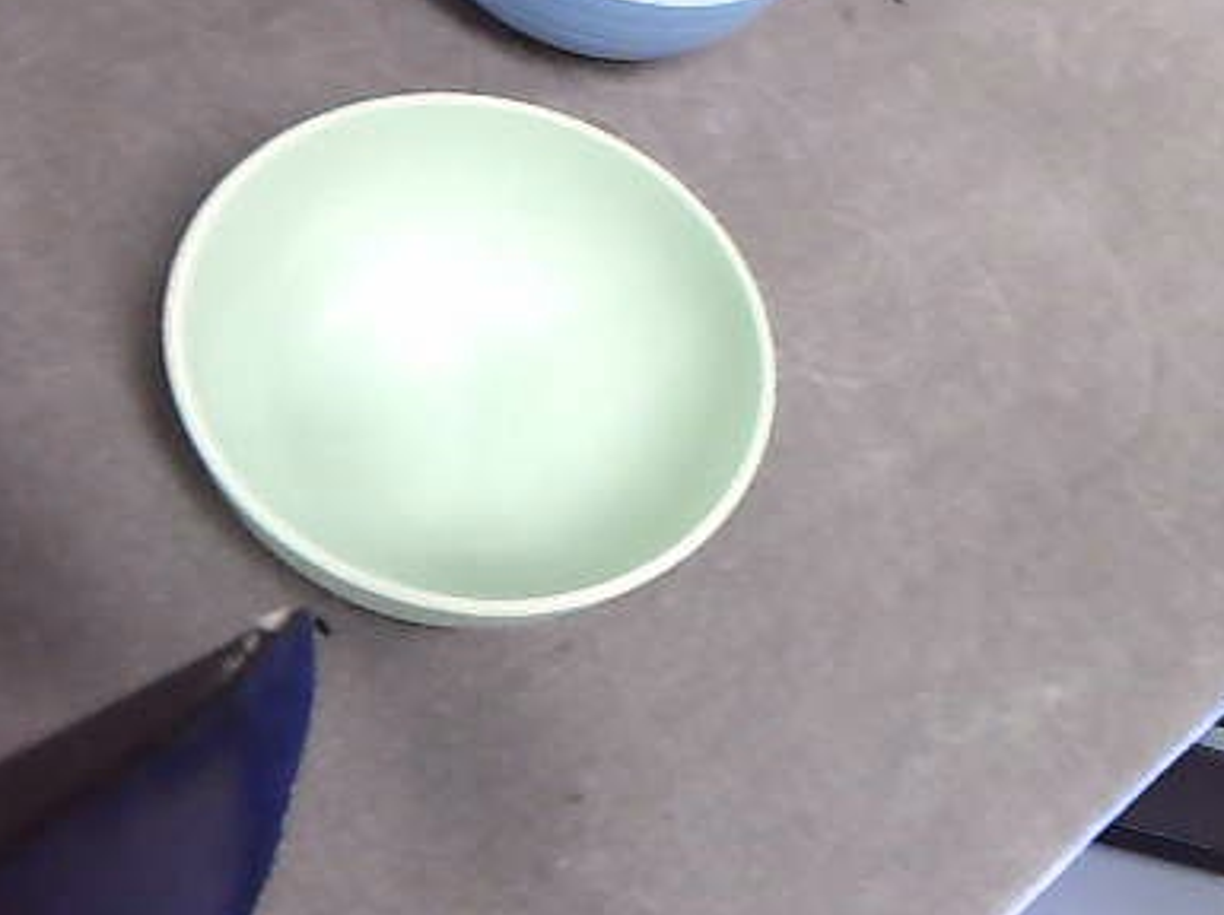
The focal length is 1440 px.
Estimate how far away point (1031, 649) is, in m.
0.405
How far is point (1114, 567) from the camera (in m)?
0.430
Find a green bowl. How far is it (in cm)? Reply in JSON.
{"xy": [468, 344], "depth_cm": 37.8}
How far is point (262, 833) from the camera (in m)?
0.117
